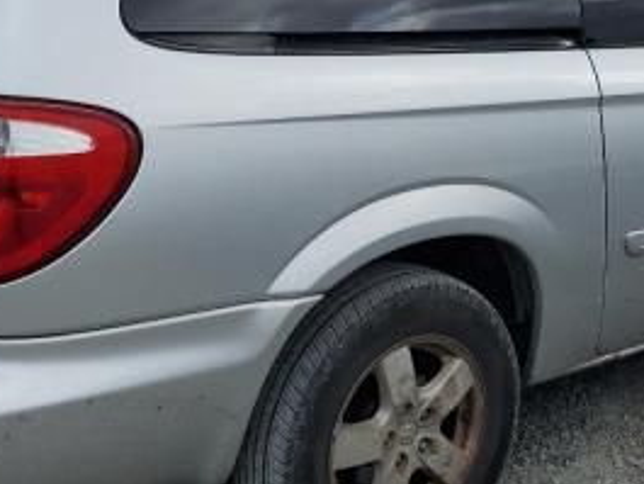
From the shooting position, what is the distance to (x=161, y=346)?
2214mm

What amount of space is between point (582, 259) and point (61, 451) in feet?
4.27

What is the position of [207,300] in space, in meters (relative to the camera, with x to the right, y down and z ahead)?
(-0.21, 0.11, 2.23)

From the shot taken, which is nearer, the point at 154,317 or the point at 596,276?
the point at 154,317

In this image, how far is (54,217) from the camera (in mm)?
2071

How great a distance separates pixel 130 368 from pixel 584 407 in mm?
1853

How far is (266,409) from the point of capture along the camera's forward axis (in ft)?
7.98

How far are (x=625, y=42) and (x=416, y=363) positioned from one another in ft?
3.09

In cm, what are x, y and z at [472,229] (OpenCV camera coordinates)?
(33, -3, 257)

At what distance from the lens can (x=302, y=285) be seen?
2.33 m

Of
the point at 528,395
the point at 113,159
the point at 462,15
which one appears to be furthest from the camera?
the point at 528,395

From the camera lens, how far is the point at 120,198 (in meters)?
2.09

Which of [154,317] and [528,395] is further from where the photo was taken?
[528,395]

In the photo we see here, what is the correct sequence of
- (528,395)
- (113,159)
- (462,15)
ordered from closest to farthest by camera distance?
(113,159) → (462,15) → (528,395)

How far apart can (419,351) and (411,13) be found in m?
0.73

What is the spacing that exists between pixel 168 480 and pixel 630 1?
158 cm

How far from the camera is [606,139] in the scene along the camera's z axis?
9.11 feet

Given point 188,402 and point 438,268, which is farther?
point 438,268

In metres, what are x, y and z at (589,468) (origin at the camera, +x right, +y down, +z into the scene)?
(0.73, 0.61, 3.24)

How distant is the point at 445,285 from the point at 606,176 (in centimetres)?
52

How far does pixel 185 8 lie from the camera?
7.26ft

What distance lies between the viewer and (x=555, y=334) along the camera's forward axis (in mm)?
2896

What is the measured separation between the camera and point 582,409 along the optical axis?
11.8 feet
